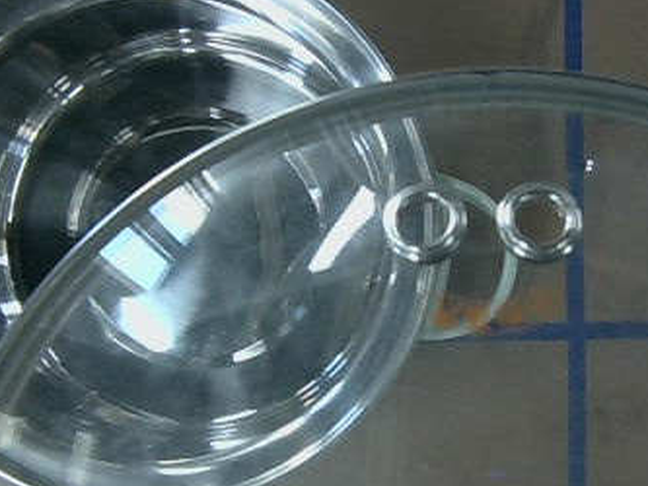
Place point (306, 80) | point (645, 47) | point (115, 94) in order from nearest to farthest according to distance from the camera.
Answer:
point (306, 80), point (115, 94), point (645, 47)

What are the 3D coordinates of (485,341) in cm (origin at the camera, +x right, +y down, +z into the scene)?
(8.8, 5.4, 48.6)

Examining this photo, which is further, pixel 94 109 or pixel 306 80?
pixel 94 109

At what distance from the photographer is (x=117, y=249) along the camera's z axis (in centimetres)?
20.6

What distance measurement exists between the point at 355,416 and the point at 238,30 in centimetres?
19.3

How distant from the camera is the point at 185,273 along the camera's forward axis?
21.6 centimetres

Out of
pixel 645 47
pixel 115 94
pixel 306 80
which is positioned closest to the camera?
pixel 306 80

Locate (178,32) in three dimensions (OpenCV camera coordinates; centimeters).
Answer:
(-6.6, -9.6, 43.1)

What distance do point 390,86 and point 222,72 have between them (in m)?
0.260

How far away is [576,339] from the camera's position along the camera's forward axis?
0.477 m

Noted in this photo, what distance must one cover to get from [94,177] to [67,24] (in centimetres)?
8.6

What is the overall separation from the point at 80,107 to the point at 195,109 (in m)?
0.053

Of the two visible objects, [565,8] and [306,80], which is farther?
[565,8]

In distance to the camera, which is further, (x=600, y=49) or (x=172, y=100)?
(x=600, y=49)

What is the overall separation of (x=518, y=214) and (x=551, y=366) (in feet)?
0.905

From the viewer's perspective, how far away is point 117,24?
1.388 feet

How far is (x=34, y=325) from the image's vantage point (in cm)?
20.4

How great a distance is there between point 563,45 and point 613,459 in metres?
0.233

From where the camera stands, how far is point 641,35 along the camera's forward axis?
493 mm

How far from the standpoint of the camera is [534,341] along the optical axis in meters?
0.482

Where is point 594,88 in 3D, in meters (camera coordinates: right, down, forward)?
(0.059, -0.034, 0.193)

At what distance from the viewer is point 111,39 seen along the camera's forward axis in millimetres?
432

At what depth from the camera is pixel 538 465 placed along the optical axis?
1.575ft
